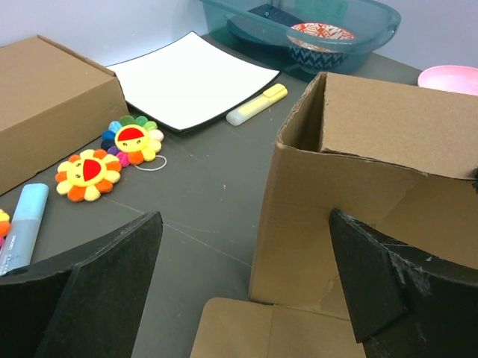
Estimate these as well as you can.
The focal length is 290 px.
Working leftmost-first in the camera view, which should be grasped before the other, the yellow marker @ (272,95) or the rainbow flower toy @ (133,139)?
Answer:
the rainbow flower toy
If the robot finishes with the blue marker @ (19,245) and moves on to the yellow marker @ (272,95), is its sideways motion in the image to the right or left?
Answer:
right
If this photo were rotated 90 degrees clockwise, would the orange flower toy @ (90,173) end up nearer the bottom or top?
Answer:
top
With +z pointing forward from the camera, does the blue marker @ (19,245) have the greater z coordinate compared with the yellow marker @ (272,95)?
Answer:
no
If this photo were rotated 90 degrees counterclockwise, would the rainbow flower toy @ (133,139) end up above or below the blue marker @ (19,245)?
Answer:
above
